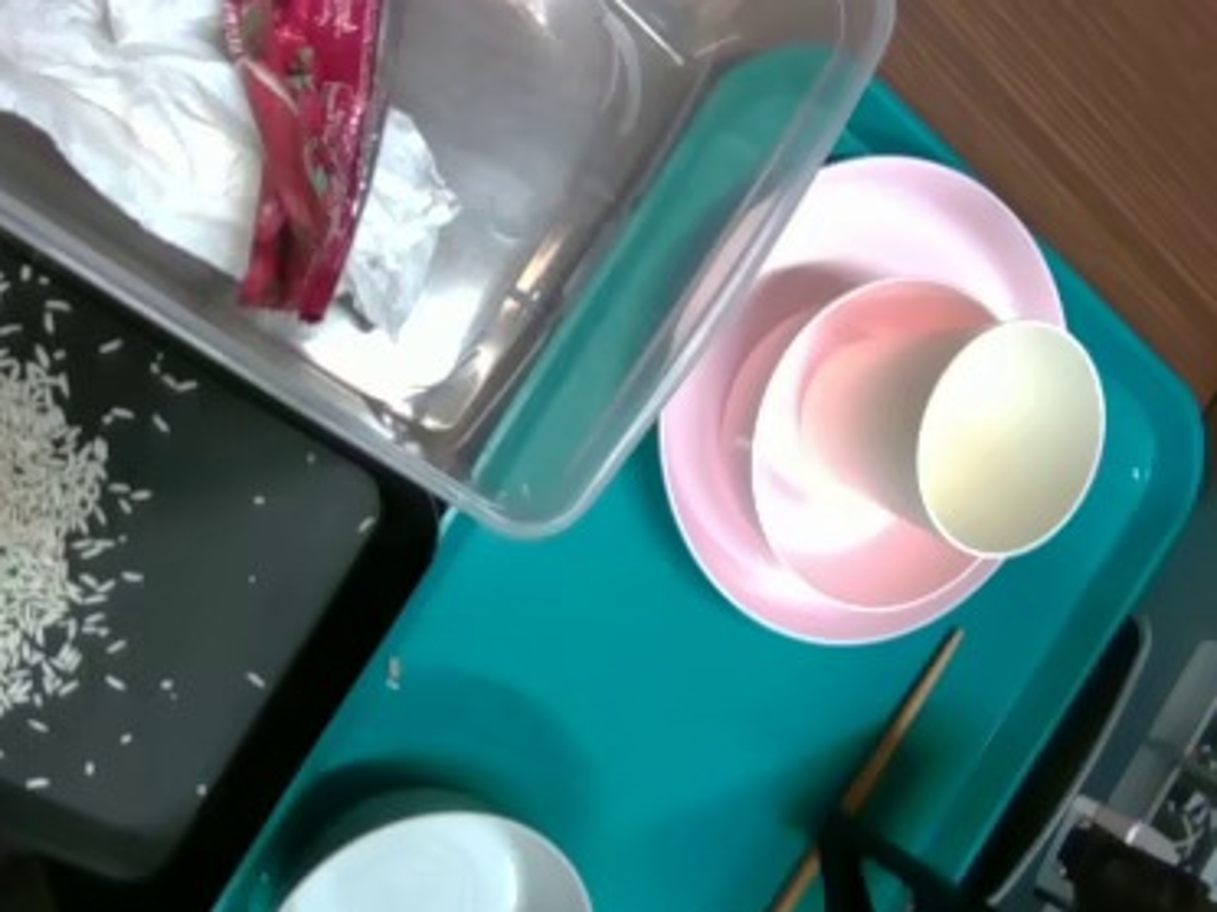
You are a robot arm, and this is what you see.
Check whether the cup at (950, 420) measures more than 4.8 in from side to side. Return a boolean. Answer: false
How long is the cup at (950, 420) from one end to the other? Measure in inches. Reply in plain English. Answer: Maybe 3.8 in.
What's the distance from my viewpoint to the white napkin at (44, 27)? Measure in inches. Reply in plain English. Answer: Approximately 10.8 in.
